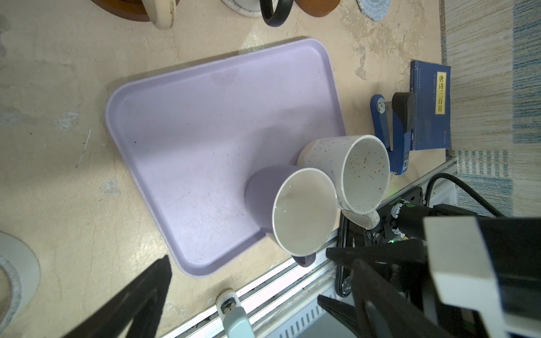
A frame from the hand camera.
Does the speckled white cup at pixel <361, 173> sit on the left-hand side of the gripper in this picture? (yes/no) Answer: No
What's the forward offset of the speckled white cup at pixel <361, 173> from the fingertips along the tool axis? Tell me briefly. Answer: 6.7 inches forward.
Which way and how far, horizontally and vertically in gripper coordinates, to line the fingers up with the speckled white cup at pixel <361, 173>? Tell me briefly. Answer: You'd move 5.5 inches right and 1.7 inches down.
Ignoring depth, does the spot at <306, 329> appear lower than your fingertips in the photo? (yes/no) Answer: Yes.
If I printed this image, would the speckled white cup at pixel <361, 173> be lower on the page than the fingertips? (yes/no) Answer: No.
